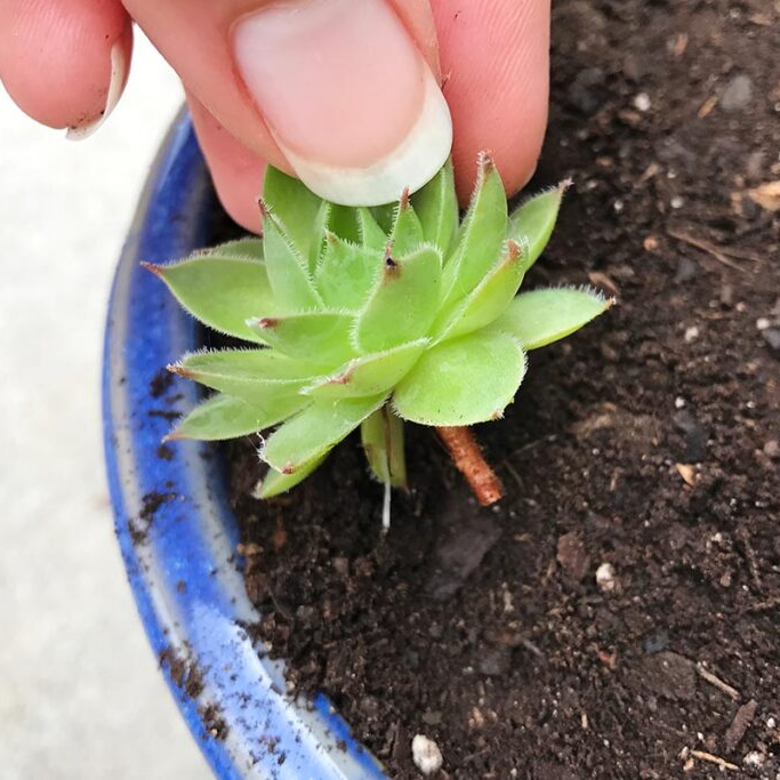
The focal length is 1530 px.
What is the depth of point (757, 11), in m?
0.135
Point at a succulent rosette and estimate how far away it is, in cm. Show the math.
Position in the image: (368, 321)
Edge pixels: (171, 370), (596, 292)
Size in pixels = sqrt((596 - 171)^2 + (370 - 292)^2) = 432 px
Physical size: about 3.2 cm
Distance from the camera = focal length * physical size / size in pixels = 1530 * 3.2 / 432 = 11.3 cm
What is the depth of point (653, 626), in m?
0.117
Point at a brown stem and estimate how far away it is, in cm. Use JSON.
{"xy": [472, 464], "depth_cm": 11.6}
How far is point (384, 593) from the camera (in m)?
0.120
